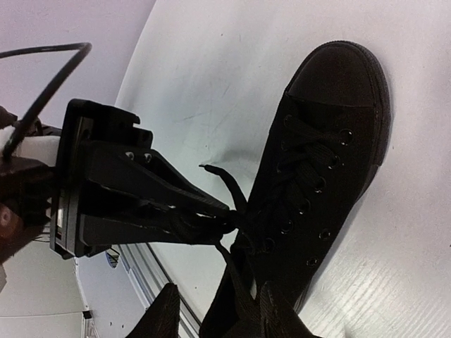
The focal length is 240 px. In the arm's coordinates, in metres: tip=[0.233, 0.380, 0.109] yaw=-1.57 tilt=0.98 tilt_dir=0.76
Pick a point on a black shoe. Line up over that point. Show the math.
Black shoe: pixel (325, 153)
Going straight down, the gripper lands at: (298, 264)
Gap right in the image ~ 0.021 m
Gap up in the image ~ 0.067 m
Image right, in the arm's axes = (cos(yaw), sin(yaw)) = (cos(-1.57), sin(-1.57)) = (0.001, -1.000)
Image up, in the arm's axes = (-sin(yaw), cos(yaw)) = (1.000, 0.001)
Move = gap right * image right + gap up * image up = 0.021 * (0.001, -1.000) + 0.067 * (1.000, 0.001) = (0.067, -0.021) m
New position = tip + move = (0.233, 0.380) + (0.067, -0.021) = (0.300, 0.359) m
Distance to move = sqrt(0.067**2 + (-0.021)**2) = 0.070 m
Lined up to begin with (within 0.02 m)? 0.070 >= 0.02, so no
